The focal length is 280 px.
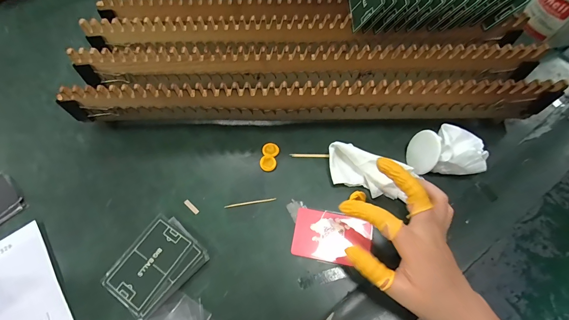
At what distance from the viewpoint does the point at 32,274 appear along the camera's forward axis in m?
0.306

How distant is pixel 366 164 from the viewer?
0.336 metres

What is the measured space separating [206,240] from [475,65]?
1.298ft

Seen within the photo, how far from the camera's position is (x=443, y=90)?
0.323 m

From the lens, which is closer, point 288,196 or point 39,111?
point 288,196

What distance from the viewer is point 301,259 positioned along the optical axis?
1.021 ft

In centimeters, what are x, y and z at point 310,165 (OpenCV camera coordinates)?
(3.3, 0.7, 36.1)

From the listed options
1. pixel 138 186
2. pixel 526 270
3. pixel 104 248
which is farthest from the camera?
pixel 526 270

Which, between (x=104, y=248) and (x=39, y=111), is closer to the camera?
(x=104, y=248)

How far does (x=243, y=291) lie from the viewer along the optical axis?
298 mm

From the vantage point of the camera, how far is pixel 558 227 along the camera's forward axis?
3.437ft

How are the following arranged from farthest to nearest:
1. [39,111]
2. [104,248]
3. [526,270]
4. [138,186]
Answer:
[526,270] → [39,111] → [138,186] → [104,248]

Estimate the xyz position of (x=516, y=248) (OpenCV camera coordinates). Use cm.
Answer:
(85.3, 32.5, 104.4)

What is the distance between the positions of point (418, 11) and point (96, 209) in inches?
17.89

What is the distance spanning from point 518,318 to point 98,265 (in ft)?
4.163

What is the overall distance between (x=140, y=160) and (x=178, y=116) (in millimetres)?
77

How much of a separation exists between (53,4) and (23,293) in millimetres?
490

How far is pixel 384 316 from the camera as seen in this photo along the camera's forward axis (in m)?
0.298

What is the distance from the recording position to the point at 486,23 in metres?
0.366

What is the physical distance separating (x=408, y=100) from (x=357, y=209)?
0.151 metres

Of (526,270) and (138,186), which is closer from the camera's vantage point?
(138,186)

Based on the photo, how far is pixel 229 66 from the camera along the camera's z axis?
0.363 meters

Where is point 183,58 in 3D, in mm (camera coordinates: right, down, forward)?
(-126, -128, 355)
